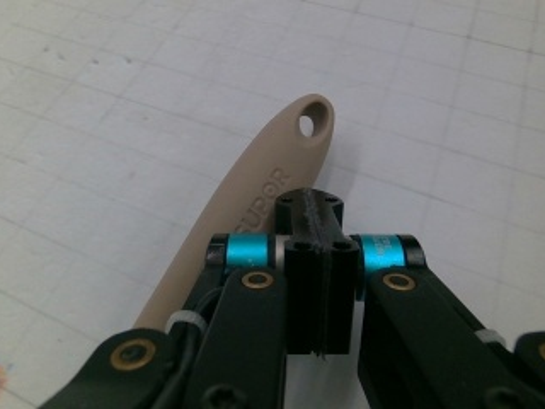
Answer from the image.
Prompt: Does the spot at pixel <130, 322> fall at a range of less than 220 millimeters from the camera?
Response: Yes

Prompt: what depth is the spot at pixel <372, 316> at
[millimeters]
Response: Approximately 66 millimeters

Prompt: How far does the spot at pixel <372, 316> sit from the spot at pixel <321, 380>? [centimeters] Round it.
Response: Approximately 4 centimeters

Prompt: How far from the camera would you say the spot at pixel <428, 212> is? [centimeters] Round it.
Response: Approximately 12 centimeters

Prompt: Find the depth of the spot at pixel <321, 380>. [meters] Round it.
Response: Approximately 0.09 meters

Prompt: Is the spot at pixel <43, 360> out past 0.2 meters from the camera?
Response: No

